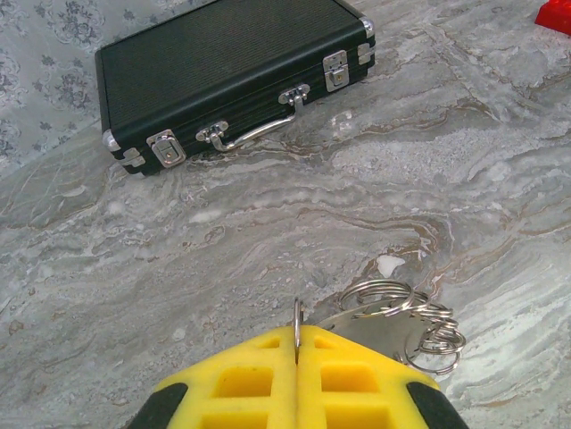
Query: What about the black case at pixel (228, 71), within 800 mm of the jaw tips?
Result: yes
